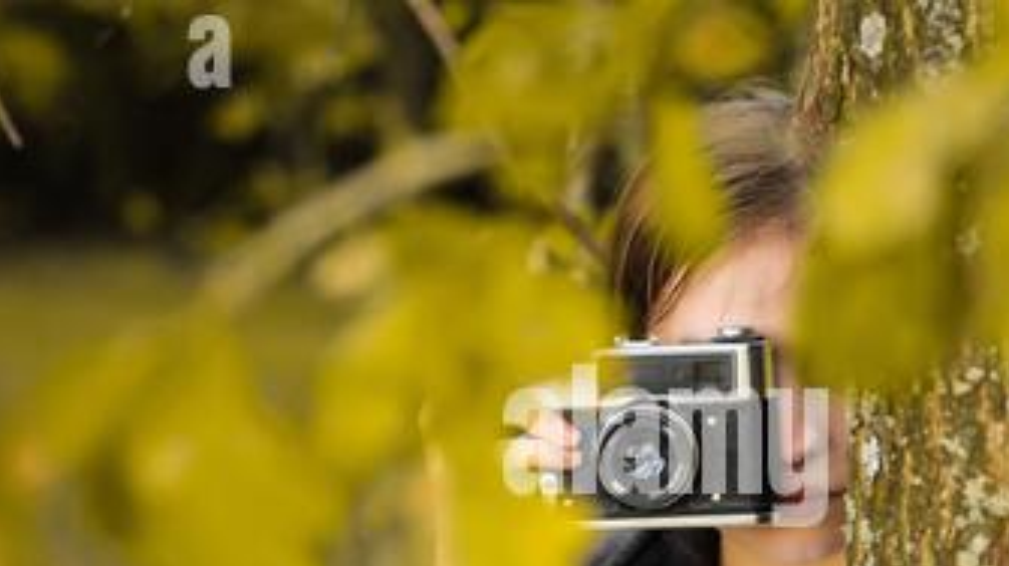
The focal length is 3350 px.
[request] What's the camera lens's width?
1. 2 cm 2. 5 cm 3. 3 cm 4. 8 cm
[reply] 2.
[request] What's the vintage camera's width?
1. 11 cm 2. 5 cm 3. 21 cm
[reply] 1.
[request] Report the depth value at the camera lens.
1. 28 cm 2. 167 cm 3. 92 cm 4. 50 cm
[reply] 2.
